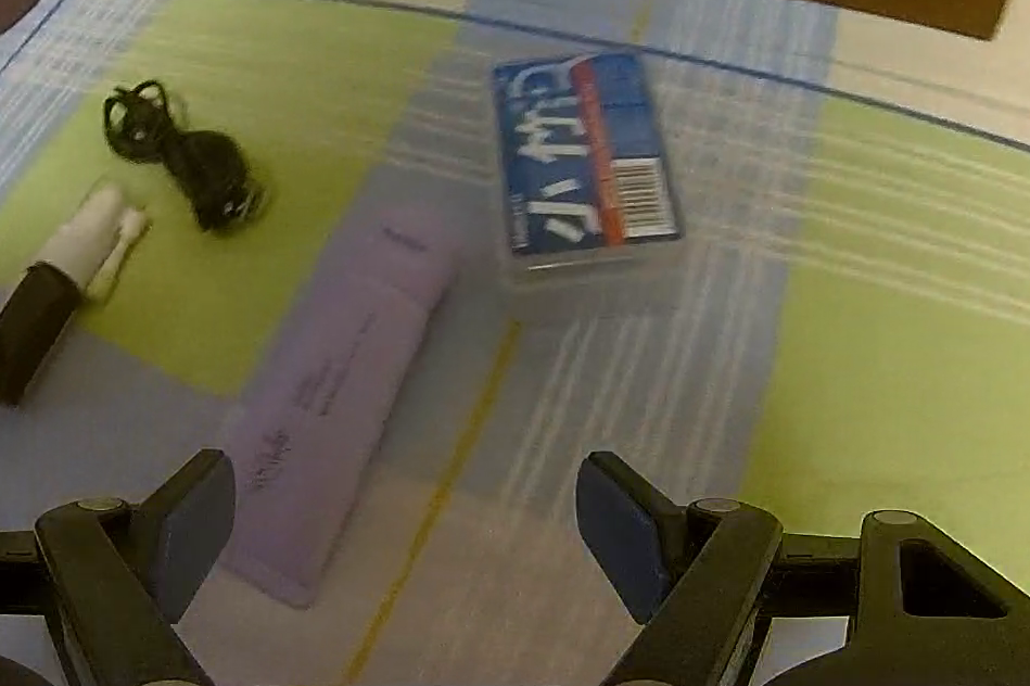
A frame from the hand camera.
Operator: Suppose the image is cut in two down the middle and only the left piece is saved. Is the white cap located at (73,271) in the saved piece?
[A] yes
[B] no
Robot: A
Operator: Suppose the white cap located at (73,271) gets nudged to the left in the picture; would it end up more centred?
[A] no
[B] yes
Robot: A
